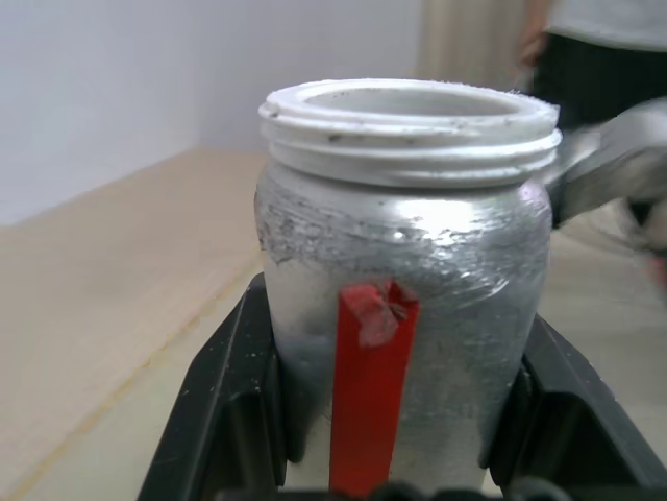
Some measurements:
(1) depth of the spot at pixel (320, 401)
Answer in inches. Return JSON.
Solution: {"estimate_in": 2.5}
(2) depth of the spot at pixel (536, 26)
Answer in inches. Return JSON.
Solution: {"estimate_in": 37.0}
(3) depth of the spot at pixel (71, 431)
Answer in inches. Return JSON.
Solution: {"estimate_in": 10.4}
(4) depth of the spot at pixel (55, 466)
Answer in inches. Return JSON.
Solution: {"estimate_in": 9.6}
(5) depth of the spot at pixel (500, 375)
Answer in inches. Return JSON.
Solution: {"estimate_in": 2.4}
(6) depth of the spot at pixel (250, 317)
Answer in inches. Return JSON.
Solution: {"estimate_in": 2.8}
